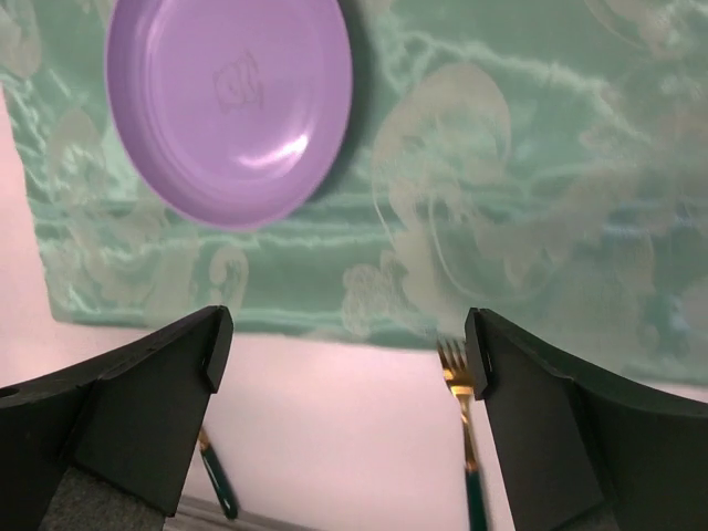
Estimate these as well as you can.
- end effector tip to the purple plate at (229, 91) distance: 9 in.
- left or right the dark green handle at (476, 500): Right.
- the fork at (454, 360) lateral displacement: 3 in to the right.
